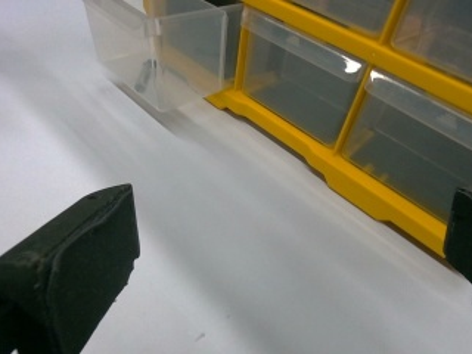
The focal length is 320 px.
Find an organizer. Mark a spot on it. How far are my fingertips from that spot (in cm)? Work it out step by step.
Where the fingertips would meet: pixel (288, 195), depth ≈ 11.2 cm
Organizer: pixel (165, 40), depth ≈ 23.6 cm
Forward = object depth - fingertip depth = 23.6 - 11.2 = 12.4 cm
Right of the fingertips ≈ -8.1 cm
Down from the fingertips ≈ -10.7 cm
Total distance = sqrt(forward^2 + right^2 + down^2) = sqrt(12.4^2 + (-8.1)^2 + (-10.7)^2) = 18.3 cm
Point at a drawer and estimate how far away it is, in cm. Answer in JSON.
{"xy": [425, 148], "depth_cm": 22.1}
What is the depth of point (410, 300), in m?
0.216
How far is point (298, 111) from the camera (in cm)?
28.2
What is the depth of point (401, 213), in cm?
23.8
